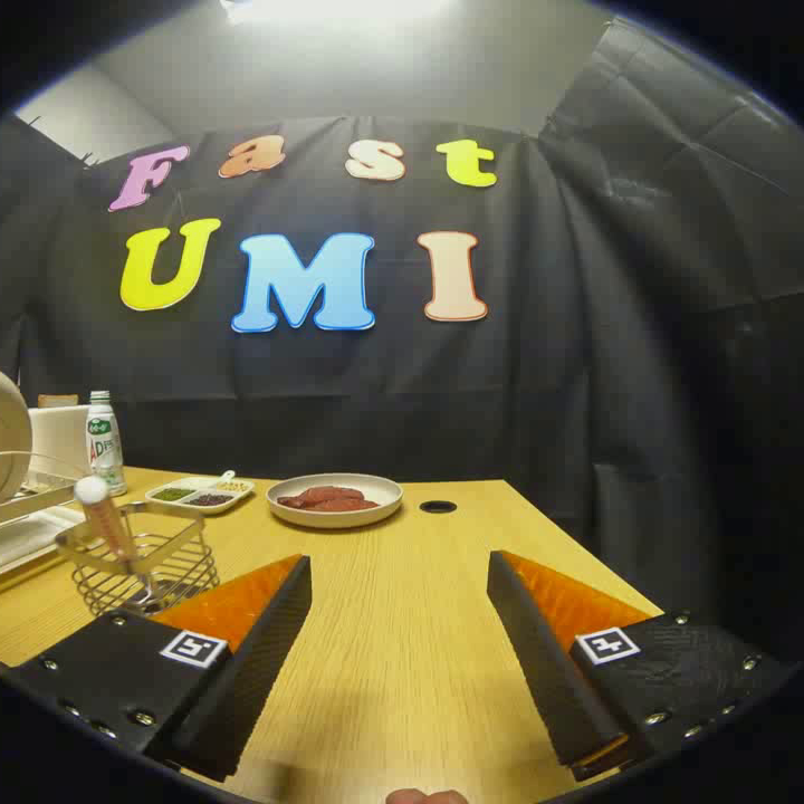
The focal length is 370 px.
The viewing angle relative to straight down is 89 degrees.
